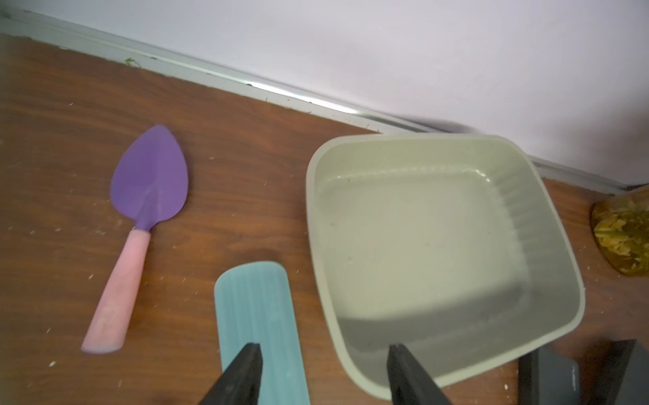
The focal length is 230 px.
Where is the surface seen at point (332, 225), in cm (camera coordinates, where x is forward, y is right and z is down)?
(29.4, 1.0, 1.5)

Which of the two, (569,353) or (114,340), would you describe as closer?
(114,340)

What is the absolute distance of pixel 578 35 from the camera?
0.261m

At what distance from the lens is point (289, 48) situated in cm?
30.7

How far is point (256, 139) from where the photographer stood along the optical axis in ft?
1.037

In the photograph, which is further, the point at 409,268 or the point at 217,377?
the point at 409,268

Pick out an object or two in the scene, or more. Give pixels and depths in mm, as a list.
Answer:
- pink handle (120, 292): 202 mm

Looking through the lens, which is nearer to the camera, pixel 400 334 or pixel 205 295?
pixel 205 295

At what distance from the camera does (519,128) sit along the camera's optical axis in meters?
0.401

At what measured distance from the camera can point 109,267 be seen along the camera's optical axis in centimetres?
23.2

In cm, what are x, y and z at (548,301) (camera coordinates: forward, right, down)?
(29.9, 29.5, 10.8)

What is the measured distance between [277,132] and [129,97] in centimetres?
18.6

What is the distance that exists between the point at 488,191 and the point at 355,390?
1.149 ft

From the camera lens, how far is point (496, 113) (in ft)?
1.240

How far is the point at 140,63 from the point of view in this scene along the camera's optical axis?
0.305 m

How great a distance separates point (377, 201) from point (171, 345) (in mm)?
282

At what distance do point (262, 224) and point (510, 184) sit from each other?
38.9 centimetres

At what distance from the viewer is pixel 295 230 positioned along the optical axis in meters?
0.290
